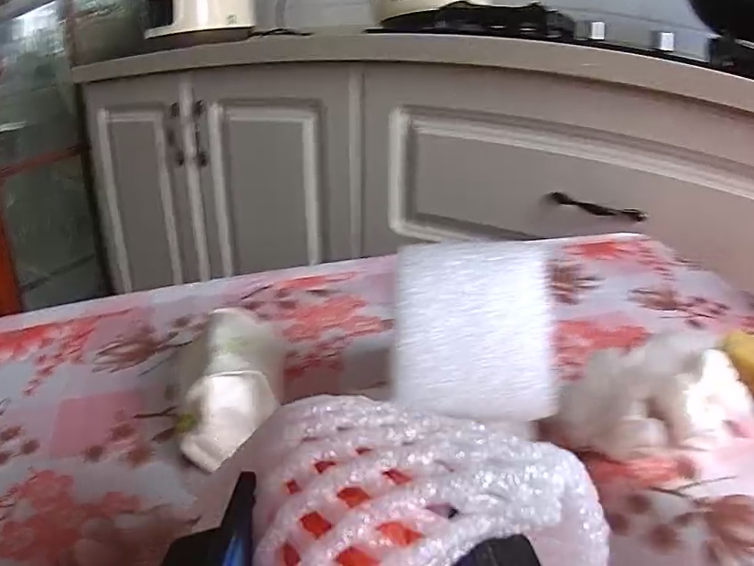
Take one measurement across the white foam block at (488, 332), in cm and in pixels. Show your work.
Physical span ≈ 6.4 cm
Opposite edges: (395, 332), (553, 332)
Apparent span = 553 - 395 = 158 px
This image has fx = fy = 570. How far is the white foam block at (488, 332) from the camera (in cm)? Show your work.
Depth = focal length · physical span / apparent span = 570 · 6.4 / 158 = 23.1 cm
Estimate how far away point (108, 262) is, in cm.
140.0
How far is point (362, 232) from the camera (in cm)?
90.5
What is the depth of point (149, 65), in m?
0.959
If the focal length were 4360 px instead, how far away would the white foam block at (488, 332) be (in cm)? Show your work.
Depth = focal length · physical span / apparent span = 4360 · 6.4 / 158 = 176.6 cm
